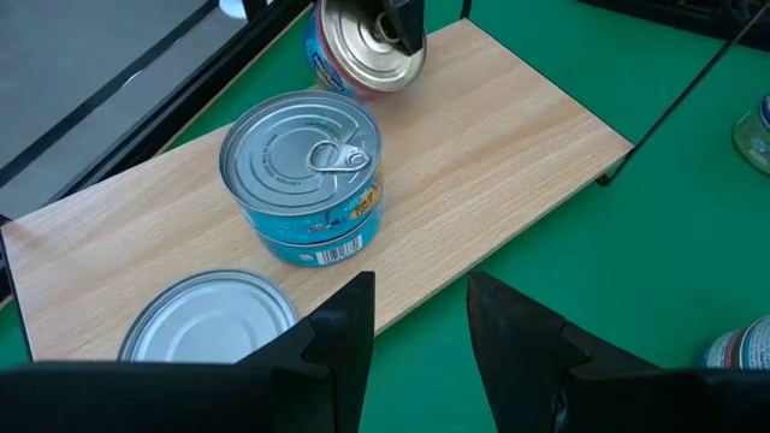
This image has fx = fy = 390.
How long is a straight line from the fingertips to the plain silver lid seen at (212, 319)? Distance is 13 centimetres.
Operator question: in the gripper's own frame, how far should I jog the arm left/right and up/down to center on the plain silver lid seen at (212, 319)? You'd move 10 centimetres left and 6 centimetres down.
